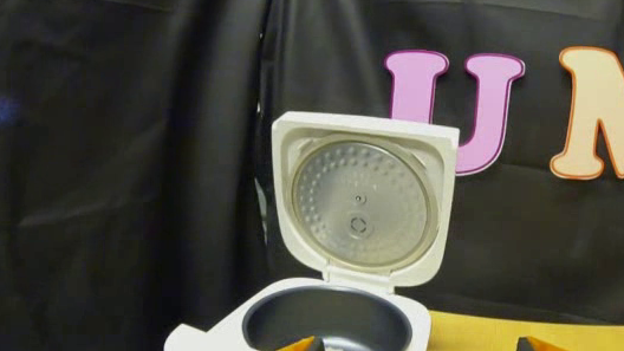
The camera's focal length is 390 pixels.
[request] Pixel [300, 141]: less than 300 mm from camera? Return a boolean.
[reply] False
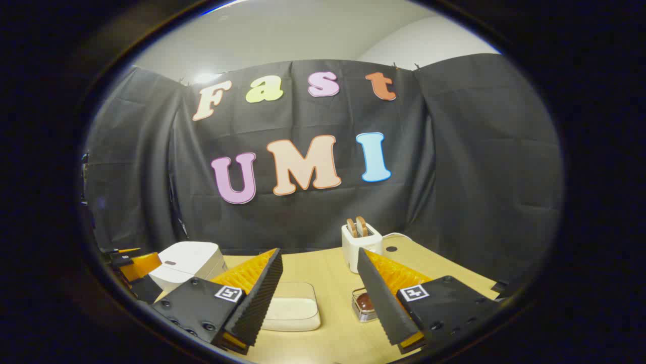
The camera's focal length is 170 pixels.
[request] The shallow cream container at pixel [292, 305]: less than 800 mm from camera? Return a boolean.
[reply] True
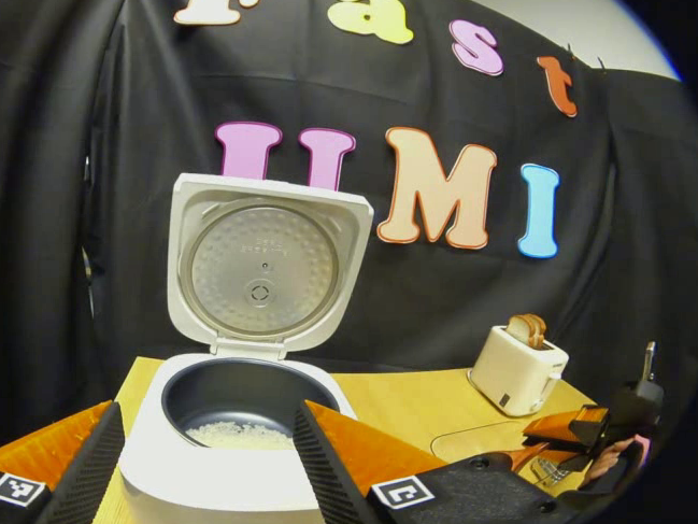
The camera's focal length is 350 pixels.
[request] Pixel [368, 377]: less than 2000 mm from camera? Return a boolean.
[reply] True
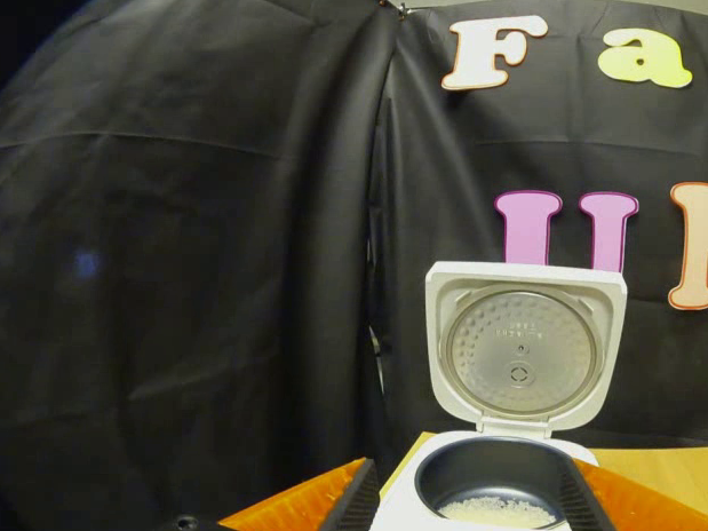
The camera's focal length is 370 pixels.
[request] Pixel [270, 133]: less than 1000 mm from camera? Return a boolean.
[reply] True
